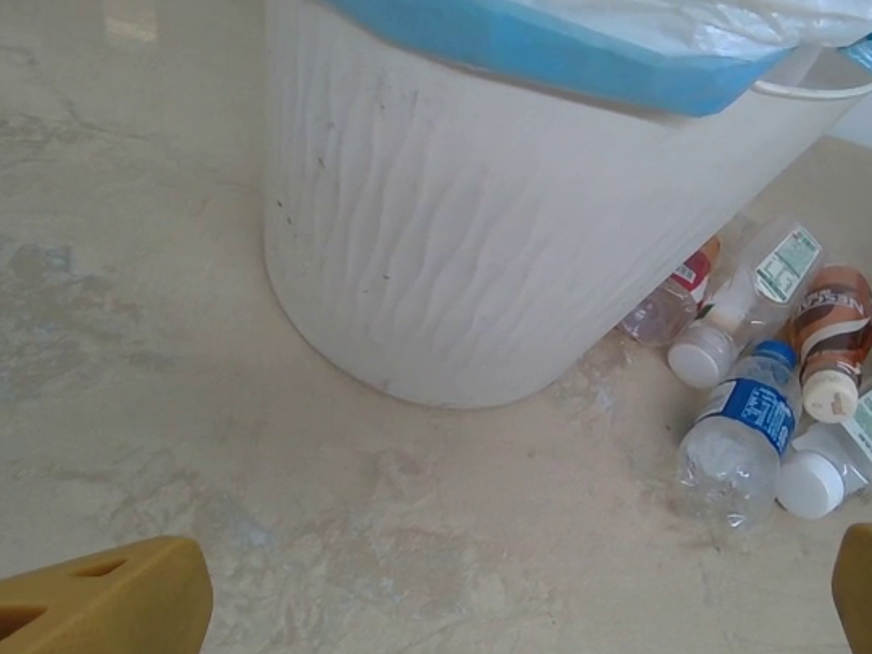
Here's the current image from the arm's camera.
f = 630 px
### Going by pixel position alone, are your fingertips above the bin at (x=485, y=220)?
no

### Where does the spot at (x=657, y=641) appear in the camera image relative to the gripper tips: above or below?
below

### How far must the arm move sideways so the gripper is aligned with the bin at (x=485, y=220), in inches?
0.4 inches left

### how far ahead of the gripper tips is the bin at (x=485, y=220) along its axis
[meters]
0.147 meters

